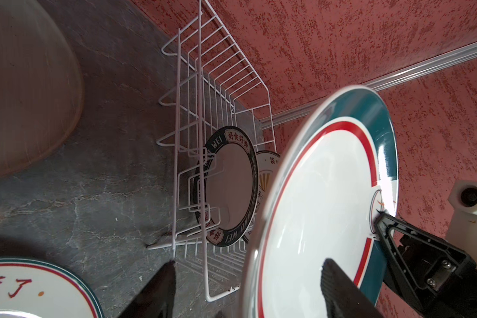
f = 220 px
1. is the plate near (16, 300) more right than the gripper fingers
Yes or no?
No.
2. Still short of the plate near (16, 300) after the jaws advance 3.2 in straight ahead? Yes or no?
No.
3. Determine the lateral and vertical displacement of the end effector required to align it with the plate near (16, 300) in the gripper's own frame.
7.4 in to the left, 3.8 in down.
